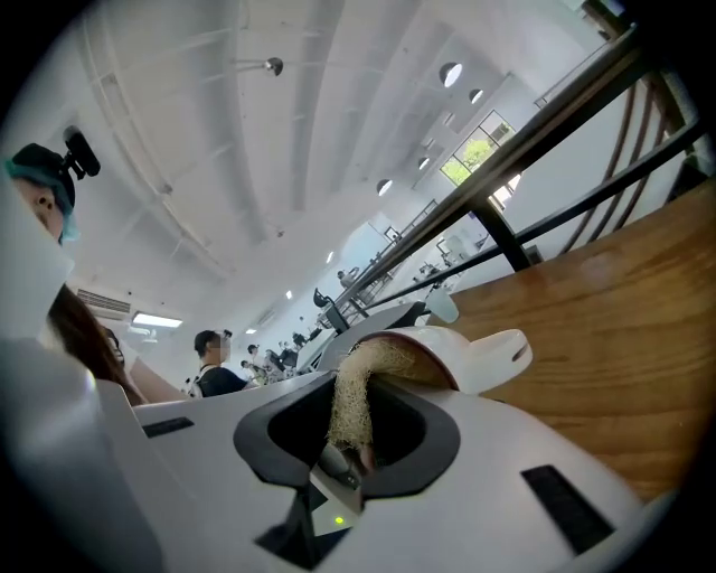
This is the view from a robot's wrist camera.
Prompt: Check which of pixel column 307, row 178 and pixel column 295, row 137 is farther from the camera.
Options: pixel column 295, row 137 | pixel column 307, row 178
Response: pixel column 307, row 178

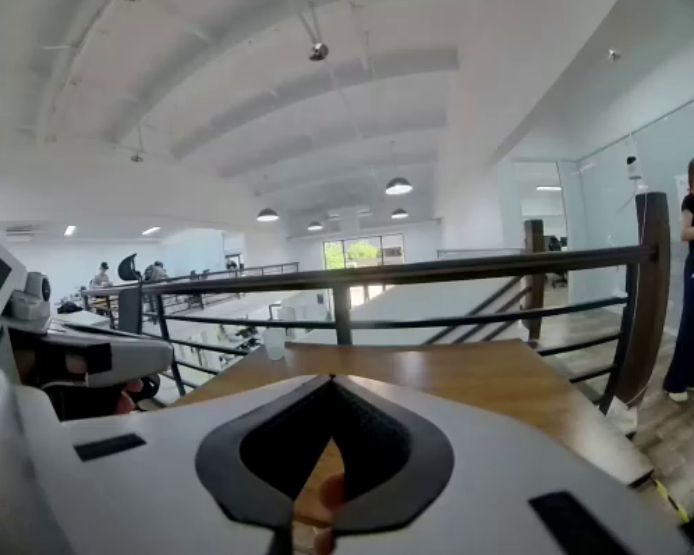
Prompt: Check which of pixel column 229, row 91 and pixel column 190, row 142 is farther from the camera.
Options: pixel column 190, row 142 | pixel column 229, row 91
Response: pixel column 190, row 142

